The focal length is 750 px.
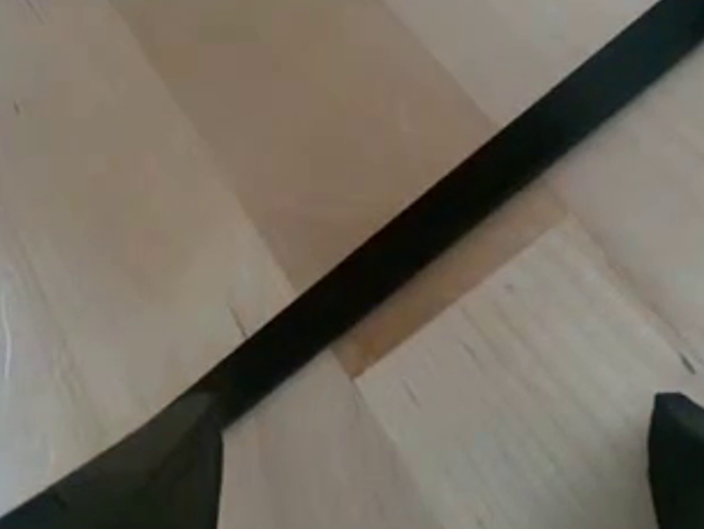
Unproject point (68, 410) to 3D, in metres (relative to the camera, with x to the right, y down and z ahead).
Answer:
(-0.056, 0.029, 0.149)

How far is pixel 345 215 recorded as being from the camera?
0.140 m

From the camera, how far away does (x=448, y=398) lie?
0.122m

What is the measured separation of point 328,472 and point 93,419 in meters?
0.052

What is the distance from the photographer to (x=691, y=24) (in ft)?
0.411

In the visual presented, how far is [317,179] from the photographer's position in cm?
14.4

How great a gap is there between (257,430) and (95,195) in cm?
9.2

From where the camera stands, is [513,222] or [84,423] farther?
[84,423]

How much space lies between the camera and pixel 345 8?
0.504 feet

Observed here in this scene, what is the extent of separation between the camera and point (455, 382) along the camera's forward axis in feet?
0.403

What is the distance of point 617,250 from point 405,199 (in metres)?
0.038

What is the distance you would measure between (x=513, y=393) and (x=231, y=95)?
0.279 ft

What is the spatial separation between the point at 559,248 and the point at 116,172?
9.6 centimetres

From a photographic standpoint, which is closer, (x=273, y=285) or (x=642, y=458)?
(x=642, y=458)

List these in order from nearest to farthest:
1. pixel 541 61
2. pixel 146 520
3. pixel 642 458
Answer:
pixel 146 520
pixel 642 458
pixel 541 61

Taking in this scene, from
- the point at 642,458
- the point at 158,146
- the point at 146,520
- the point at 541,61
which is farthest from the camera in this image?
the point at 158,146

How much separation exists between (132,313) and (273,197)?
3.7 cm

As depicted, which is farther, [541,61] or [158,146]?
[158,146]

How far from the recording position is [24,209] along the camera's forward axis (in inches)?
6.73

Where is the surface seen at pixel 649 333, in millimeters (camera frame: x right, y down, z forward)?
(46, 11, 113)

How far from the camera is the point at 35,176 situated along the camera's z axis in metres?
0.173

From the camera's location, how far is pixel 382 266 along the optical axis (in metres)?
0.134

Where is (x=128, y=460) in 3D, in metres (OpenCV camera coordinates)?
(-0.024, 0.021, 0.079)
